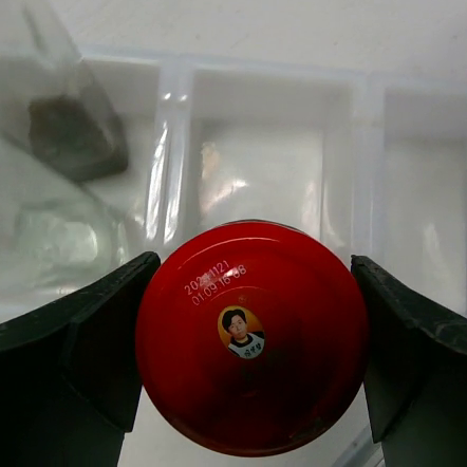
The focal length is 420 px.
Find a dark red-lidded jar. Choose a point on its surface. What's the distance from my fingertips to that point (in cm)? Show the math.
Where the fingertips would meet: at (256, 264), depth ≈ 14.9 cm
Dark red-lidded jar: at (251, 330), depth ≈ 10.0 cm
Ahead = object depth - fingertip depth = 10.0 - 14.9 = -4.9 cm
Right of the fingertips ≈ 0.1 cm
Down from the fingertips ≈ 1.0 cm
Total distance = √(ahead² + right² + down²) = √((-4.9)² + 0.1² + 1.0²) = 5.0 cm
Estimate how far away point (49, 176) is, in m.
0.302
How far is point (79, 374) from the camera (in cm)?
8.8
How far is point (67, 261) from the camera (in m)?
0.300
